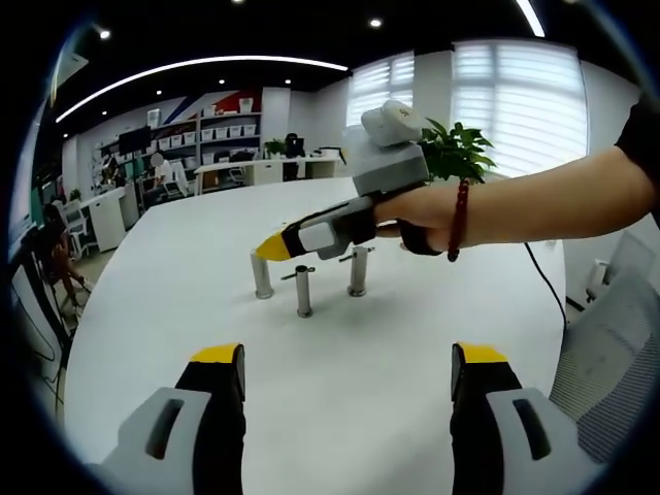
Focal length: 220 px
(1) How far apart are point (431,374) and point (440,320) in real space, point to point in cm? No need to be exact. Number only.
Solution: 9
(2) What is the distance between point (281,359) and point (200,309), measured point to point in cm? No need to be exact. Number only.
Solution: 14
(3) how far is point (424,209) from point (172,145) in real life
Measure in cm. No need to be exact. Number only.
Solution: 544
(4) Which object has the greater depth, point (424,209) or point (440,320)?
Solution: point (440,320)
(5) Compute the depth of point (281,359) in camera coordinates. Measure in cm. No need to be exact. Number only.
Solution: 19
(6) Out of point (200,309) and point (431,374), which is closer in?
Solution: point (431,374)
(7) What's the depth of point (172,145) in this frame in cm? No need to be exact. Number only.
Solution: 328
